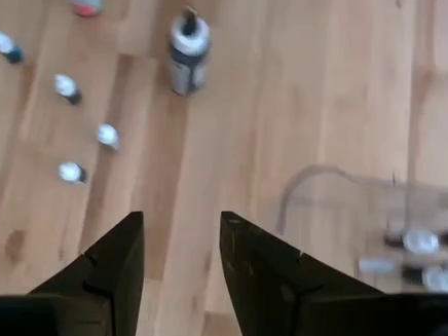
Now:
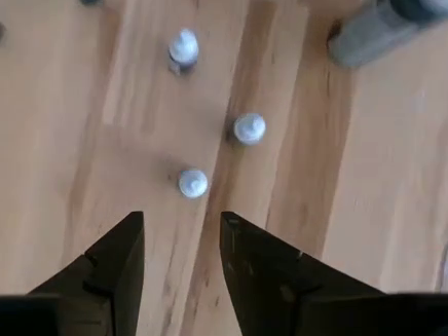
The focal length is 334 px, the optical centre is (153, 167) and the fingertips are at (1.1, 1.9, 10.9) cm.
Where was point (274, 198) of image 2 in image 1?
[136, 185]
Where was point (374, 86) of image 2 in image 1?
[202, 107]
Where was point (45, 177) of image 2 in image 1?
out of view
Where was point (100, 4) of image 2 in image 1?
[22, 64]
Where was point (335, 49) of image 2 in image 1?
[173, 84]
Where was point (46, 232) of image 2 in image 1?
out of view
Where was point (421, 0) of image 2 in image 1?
[178, 50]
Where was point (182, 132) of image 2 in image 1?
[73, 142]
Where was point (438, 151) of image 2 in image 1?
[248, 149]
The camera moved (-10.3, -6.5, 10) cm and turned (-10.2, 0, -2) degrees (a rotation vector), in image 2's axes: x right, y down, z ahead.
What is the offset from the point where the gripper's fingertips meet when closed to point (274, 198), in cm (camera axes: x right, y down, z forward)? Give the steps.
In image 1: (136, 185)
Lens distortion: small
Corrected for the turn = (136, 185) rotated by (10.2, 0, 2) degrees = (136, 125)
Parallax in x = 136 - 274 = -138 px
Pixels from centre = 136 - 153 = -17 px
Depth = (focal length * move right - pixels from centre * move ahead) / parallax = (334 * (-10.3) - (-17) * 10) / (-138) = (-3440.2 - (-170)) / (-138) = -3270.2 / (-138) = 23.7 cm
Right of the camera = (x - centre x) * depth / focal length = (274 - 153) * 23.7 / 334 = 8.6 cm
Down from the camera = (y - centre y) * depth / focal length = (198 - 167) * 23.7 / 334 = 2.2 cm
Offset = (right, down, depth) - fingertips = (8.6, 2.2, 23.7) - (1.1, 1.9, 10.9) = (7.5, 0.3, 12.8) cm
Would closing now pinch that exact spot? no
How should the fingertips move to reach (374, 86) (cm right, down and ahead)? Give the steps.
In image 1: (202, 107)
Lens distortion: small
Corrected for the turn = (202, 107) rotated by (10.2, 0, 2) degrees = (208, 45)
Parallax in x = 208 - 374 = -166 px
Pixels from centre = 208 - 153 = 55 px
Depth = (focal length * move right - pixels from centre * move ahead) / parallax = (334 * (-10.3) - 55 * 10) / (-166) = (-3440.2 - 550) / (-166) = -3990.2 / (-166) = 24.0 cm
Right of the camera: about 16.1 cm
Down from the camera: about -5.8 cm
Offset = (right, down, depth) - fingertips = (16.1, -5.8, 24.0) - (1.1, 1.9, 10.9) = (15.0, -7.7, 13.1) cm
Would closing now pinch that exact spot? no
